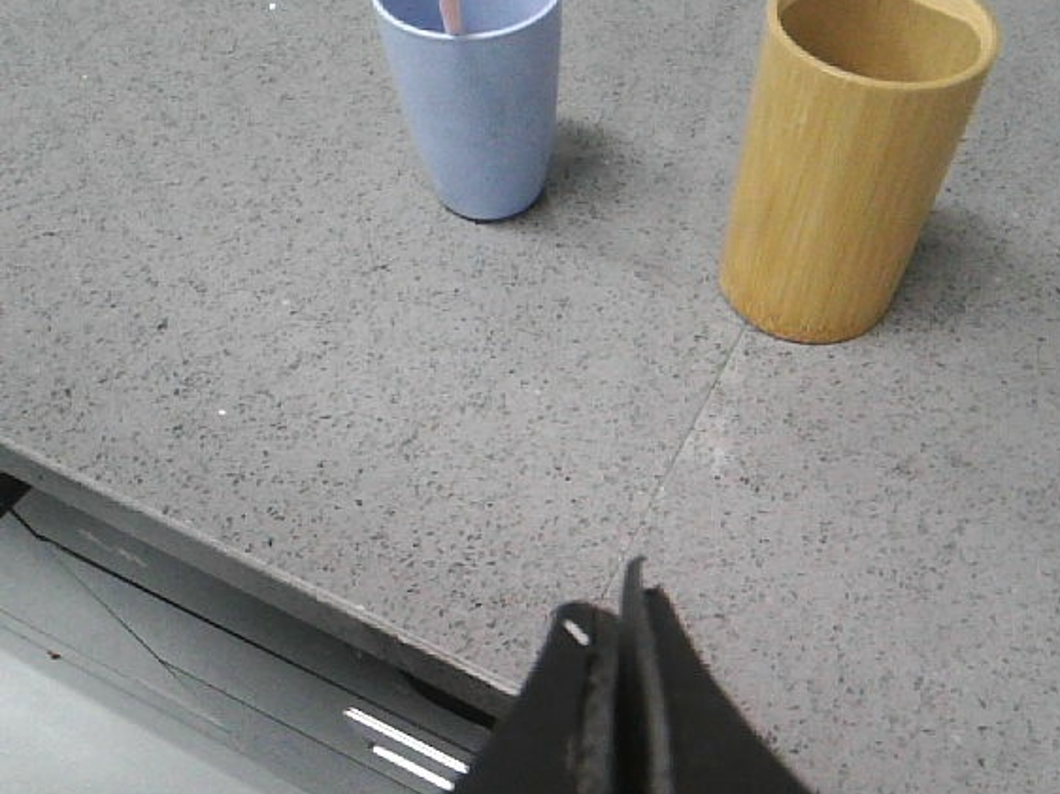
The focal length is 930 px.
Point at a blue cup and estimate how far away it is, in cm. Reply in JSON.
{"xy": [476, 89], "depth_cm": 38.0}
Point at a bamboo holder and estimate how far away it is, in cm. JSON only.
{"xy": [849, 49], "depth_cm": 37.4}
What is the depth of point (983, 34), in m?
0.328
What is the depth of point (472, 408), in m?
0.389
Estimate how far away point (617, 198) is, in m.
0.467
